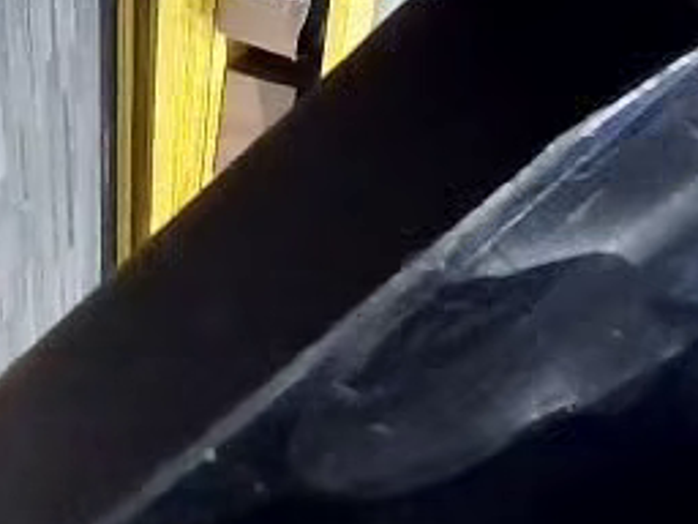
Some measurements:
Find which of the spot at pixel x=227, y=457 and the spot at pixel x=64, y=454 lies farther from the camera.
the spot at pixel x=227, y=457
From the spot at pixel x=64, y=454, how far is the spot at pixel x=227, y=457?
71 mm
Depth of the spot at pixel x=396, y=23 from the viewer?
112 mm
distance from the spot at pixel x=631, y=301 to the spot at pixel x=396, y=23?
97 mm
